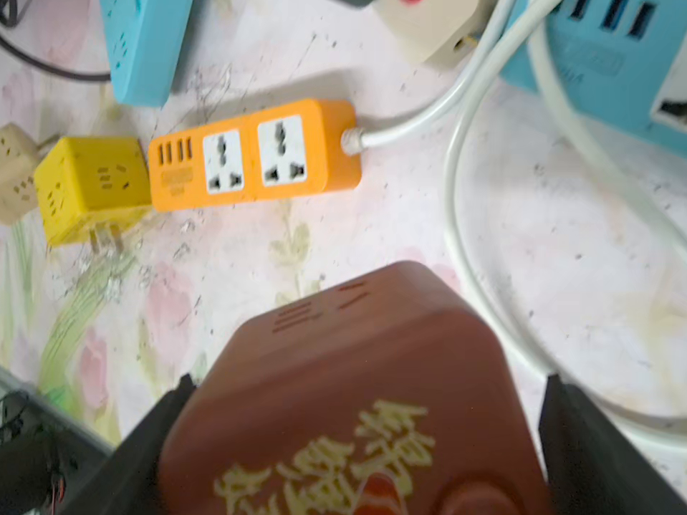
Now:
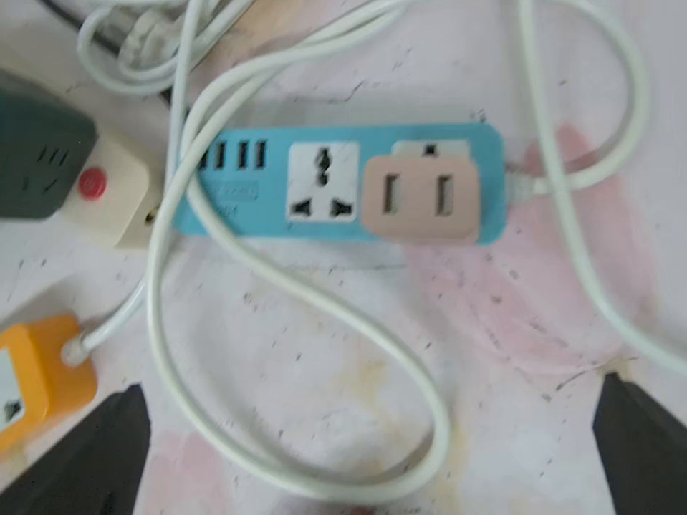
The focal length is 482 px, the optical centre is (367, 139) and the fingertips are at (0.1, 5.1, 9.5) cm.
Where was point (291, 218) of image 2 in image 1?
[656, 117]
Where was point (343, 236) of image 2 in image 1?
out of view
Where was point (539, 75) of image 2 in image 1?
out of view
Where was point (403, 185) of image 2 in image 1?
out of view
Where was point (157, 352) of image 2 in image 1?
[445, 190]
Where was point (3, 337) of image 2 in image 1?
[298, 104]
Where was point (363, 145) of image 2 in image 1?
out of view
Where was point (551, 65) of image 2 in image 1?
out of view
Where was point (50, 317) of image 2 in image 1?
[334, 101]
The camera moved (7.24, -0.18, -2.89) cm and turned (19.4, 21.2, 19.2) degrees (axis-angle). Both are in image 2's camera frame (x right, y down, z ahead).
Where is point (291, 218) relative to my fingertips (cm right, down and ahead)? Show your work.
In image 1: (656, 117)
Lens distortion: small
Without the rotation = (656, 117) rotated by (-19.4, -21.2, -19.2) degrees = (459, 218)
Parallax in x = 459 - 291 = 168 px
Pixels from centre = 459 - 367 = 92 px
Depth = (focal length * move right - pixels from centre * move ahead) / parallax = (482 * 7.24 - 92 * (-2.89)) / 168 = (3489.68 - (-265.88)) / 168 = 3755.56 / 168 = 22.4 cm
Right of the camera ~ -3.5 cm
Down from the camera ~ 3.4 cm
Offset = (right, down, depth) - fingertips = (-3.5, 3.4, 22.4) - (0.1, 5.1, 9.5) = (-3.6, -1.7, 12.9) cm
Between the fingers? no
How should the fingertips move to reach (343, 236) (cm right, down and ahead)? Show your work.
In image 1: out of view, so can't triangulate
Estimated depth ~ 21.5 cm
Right of the camera ~ -1.1 cm
Down from the camera ~ 4.0 cm
Offset = (right, down, depth) - fingertips = (-1.1, 4.0, 21.5) - (0.1, 5.1, 9.5) = (-1.2, -1.1, 12.0) cm
Between the fingers? no
